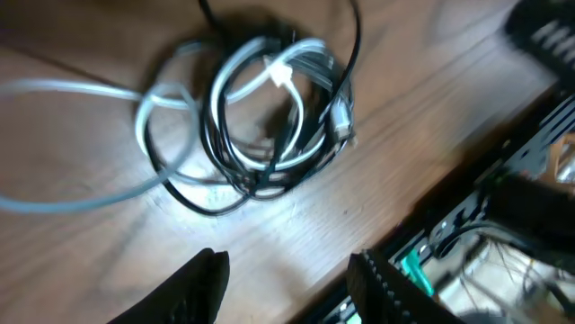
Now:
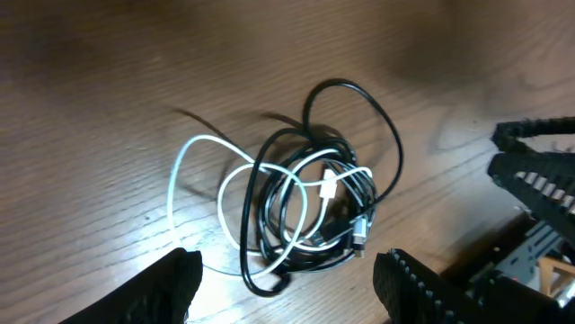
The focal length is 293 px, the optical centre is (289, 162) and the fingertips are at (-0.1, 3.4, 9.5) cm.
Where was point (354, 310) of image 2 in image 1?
[351, 231]
